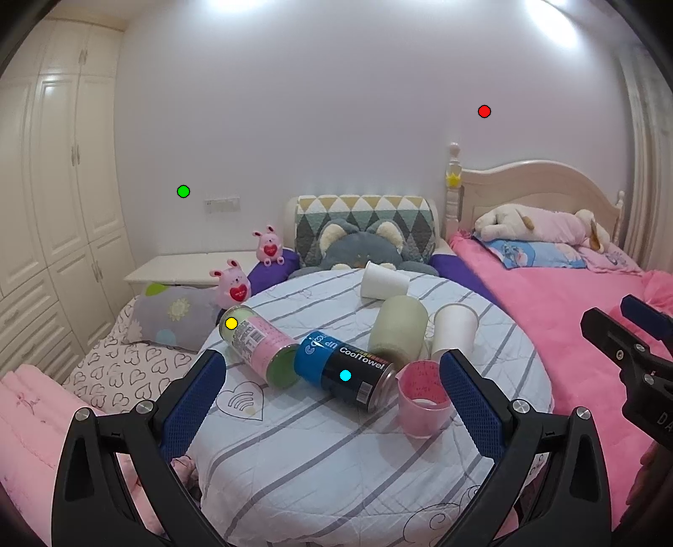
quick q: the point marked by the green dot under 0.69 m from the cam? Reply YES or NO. NO.
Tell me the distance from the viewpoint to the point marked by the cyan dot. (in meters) 0.265
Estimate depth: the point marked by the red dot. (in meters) 1.003
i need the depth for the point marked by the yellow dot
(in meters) 0.345
